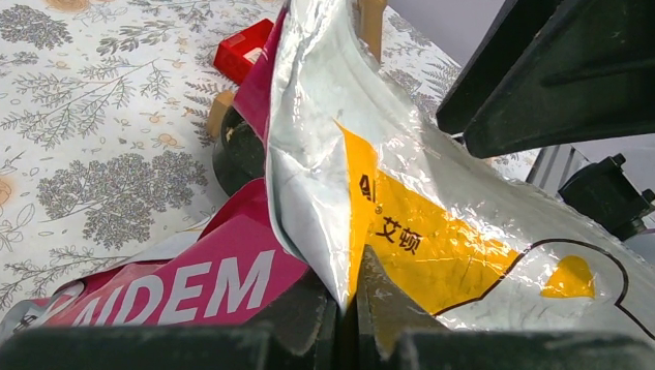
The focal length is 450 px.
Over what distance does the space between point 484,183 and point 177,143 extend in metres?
0.331

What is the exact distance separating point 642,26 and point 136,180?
1.205ft

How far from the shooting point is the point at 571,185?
485 mm

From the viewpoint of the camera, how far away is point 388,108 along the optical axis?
0.523ft

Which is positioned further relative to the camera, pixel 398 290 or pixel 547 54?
pixel 547 54

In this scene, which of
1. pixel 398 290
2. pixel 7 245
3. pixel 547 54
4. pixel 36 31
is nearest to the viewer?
pixel 398 290

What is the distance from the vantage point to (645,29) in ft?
0.469

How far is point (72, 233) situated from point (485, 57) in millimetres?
312

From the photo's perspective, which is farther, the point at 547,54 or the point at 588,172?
the point at 588,172

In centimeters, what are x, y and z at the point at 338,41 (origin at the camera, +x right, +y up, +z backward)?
(0.4, 4.5, -14.2)

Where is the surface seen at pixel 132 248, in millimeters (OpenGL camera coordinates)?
(-150, -49, -351)

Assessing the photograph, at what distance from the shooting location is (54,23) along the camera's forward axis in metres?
0.459

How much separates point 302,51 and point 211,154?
0.328m

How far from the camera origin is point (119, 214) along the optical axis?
36.4 centimetres

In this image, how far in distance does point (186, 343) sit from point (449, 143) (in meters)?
0.153

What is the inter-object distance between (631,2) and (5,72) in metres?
0.460

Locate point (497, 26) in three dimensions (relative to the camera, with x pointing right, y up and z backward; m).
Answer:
(0.073, 0.068, -0.187)

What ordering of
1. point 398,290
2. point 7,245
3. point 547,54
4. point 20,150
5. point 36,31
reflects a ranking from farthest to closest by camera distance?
point 36,31
point 20,150
point 7,245
point 547,54
point 398,290

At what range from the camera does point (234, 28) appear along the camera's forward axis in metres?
0.578

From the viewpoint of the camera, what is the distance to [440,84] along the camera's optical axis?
717mm

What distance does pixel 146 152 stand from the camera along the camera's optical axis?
411 mm

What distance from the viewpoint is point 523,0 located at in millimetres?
181

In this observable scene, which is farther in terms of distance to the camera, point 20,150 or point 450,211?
point 20,150
